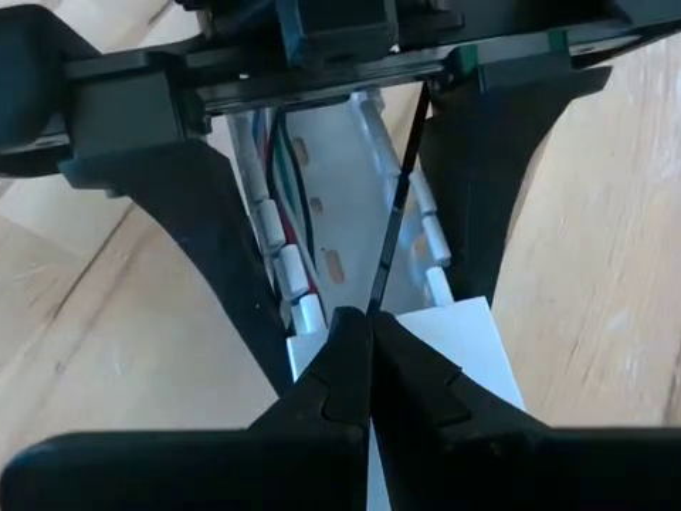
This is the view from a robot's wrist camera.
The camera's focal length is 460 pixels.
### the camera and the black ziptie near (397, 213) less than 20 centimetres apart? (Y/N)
Y

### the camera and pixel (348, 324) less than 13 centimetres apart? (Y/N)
Y

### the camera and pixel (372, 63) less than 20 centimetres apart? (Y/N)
Y

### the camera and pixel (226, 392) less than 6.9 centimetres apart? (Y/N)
N

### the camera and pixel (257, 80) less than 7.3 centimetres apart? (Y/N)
N

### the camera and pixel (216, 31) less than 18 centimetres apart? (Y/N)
Y

